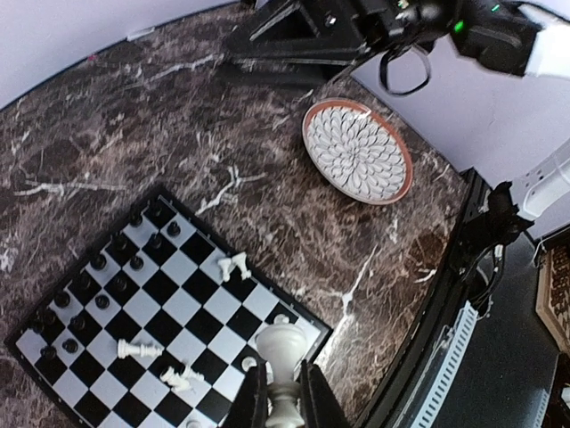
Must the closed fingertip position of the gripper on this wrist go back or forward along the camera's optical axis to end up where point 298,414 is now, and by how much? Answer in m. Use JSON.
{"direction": "back", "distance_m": 0.027}

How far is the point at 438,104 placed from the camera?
0.598m

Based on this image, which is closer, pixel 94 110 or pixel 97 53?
pixel 94 110

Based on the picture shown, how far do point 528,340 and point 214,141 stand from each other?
741 millimetres

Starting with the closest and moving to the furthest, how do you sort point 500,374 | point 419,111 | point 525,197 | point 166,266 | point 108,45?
point 166,266
point 525,197
point 500,374
point 108,45
point 419,111

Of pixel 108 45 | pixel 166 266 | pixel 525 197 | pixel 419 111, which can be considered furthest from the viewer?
pixel 419 111

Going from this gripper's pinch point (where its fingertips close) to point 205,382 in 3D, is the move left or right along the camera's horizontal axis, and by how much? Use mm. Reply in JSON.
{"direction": "left", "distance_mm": 78}

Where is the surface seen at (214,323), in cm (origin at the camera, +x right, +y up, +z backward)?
(-6.9, -11.8, -31.6)

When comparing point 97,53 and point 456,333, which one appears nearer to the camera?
point 456,333

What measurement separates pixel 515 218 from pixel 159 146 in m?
0.546

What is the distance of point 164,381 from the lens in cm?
26.2

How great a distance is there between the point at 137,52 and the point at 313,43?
472 mm

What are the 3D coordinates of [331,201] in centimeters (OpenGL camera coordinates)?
(8.2, 2.0, -45.4)

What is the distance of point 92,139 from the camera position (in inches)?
14.82

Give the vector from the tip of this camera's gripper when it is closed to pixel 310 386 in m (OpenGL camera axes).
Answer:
(0.007, 0.007, 0.017)

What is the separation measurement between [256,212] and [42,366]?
0.330 m

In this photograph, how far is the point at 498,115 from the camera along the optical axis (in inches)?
20.68

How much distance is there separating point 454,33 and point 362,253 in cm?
31.7

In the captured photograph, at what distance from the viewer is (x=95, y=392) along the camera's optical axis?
0.243 meters

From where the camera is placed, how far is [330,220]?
0.438 metres

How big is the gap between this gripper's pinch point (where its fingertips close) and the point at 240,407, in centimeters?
2.9

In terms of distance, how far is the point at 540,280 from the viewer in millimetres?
547

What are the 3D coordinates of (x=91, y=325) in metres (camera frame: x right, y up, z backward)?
(-0.199, -0.117, -0.272)

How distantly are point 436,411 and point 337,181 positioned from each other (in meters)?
0.391

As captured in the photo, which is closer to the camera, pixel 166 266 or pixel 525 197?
pixel 166 266

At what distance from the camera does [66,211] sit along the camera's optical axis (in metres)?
0.326

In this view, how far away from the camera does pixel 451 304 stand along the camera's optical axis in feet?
1.453
